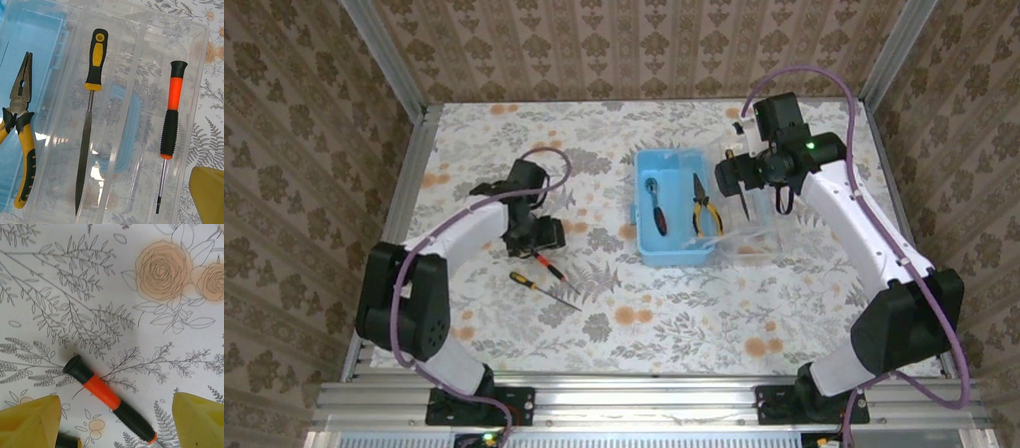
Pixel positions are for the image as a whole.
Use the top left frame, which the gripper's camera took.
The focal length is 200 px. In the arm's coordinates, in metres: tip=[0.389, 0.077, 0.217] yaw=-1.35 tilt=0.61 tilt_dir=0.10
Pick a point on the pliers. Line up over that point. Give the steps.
Pliers: at (18, 118)
Spot straight below the gripper: (83, 157)
Offset right in the picture ≈ -0.065 m
Offset up in the picture ≈ 0.039 m
Picture right, in the arm's axes = (cos(yaw), sin(yaw)) = (cos(-1.35), sin(-1.35)) = (0.219, -0.976)
Picture up, in the arm's axes = (-sin(yaw), cos(yaw)) = (0.976, 0.219)
Move = offset right × picture right + offset up × picture up = -0.065 × (0.219, -0.976) + 0.039 × (0.976, 0.219) = (0.024, 0.072) m
New position = tip + move = (0.389, 0.077) + (0.024, 0.072) = (0.413, 0.149) m
Length of the move = √(0.024² + 0.072²) = 0.076 m
Lined up already (within 0.02 m)? 0.076 ≥ 0.02, so no
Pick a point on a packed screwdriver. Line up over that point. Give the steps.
Packed screwdriver: at (171, 115)
Spot straight below the gripper: (83, 157)
Offset right in the picture ≈ 0.085 m
Offset up in the picture ≈ 0.037 m
Picture right, in the arm's axes = (cos(yaw), sin(yaw)) = (cos(-1.35), sin(-1.35)) = (0.219, -0.976)
Picture up, in the arm's axes = (-sin(yaw), cos(yaw)) = (0.976, 0.219)
Move = offset right × picture right + offset up × picture up = 0.085 × (0.219, -0.976) + 0.037 × (0.976, 0.219) = (0.055, -0.075) m
New position = tip + move = (0.389, 0.077) + (0.055, -0.075) = (0.444, 0.002) m
Length of the move = √(0.055² + (-0.075)²) = 0.093 m
Lined up already (within 0.02 m)? 0.093 ≥ 0.02, so no
